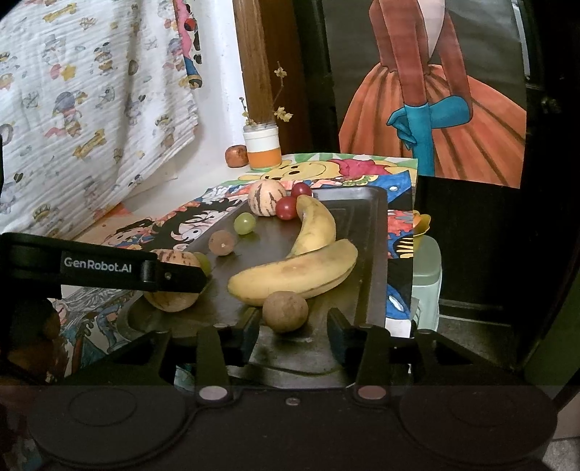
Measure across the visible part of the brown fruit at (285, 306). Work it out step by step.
True size: about 2.6 cm
Opposite edges: (285, 291), (285, 333)
Size in pixels = 333 - 291 = 42 px
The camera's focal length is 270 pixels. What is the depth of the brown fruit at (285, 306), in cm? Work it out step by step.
Distance from the camera = focal length * true size / size in pixels = 270 * 2.6 / 42 = 16.7 cm
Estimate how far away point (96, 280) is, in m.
0.084
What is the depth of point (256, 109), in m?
0.616
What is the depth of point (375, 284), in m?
0.177
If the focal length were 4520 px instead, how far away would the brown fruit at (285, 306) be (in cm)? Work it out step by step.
Distance from the camera = focal length * true size / size in pixels = 4520 * 2.6 / 42 = 279.8 cm
